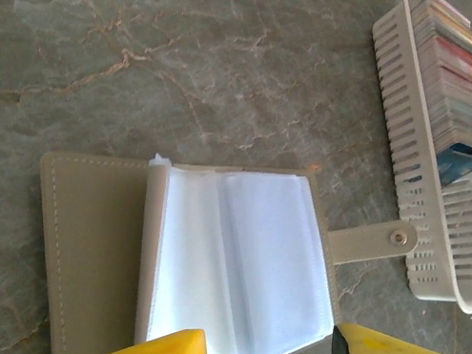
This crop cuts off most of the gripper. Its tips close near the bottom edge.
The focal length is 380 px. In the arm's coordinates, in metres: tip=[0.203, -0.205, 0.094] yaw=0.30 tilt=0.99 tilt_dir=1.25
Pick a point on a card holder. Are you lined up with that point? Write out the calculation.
Card holder: pixel (240, 262)
Spot straight below the gripper: (138, 335)
Gap right in the image ~ 0.047 m
Gap up in the image ~ 0.034 m
Image right, in the arm's axes = (cos(yaw), sin(yaw)) = (cos(0.30), sin(0.30)) = (0.955, 0.296)
Image up, in the arm's axes = (-sin(yaw), cos(yaw)) = (-0.296, 0.955)
Move = gap right * image right + gap up * image up = 0.047 * (0.955, 0.296) + 0.034 * (-0.296, 0.955) = (0.035, 0.046) m
Target = tip + move = (0.203, -0.205) + (0.035, 0.046) = (0.238, -0.159) m
Distance to move = sqrt(0.035**2 + 0.046**2) = 0.058 m
Lined up (within 0.02 m)? 0.058 >= 0.02, so no
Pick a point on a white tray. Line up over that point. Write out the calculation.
White tray: pixel (444, 262)
Spot straight below the gripper: (138, 335)
Gap right in the image ~ 0.199 m
Gap up in the image ~ 0.043 m
Image right, in the arm's axes = (cos(yaw), sin(yaw)) = (cos(0.30), sin(0.30)) = (0.955, 0.296)
Image up, in the arm's axes = (-sin(yaw), cos(yaw)) = (-0.296, 0.955)
Move = gap right * image right + gap up * image up = 0.199 * (0.955, 0.296) + 0.043 * (-0.296, 0.955) = (0.177, 0.100) m
Target = tip + move = (0.203, -0.205) + (0.177, 0.100) = (0.380, -0.105) m
Distance to move = sqrt(0.177**2 + 0.100**2) = 0.203 m
Lined up to begin with (within 0.02 m)? 0.203 >= 0.02, so no
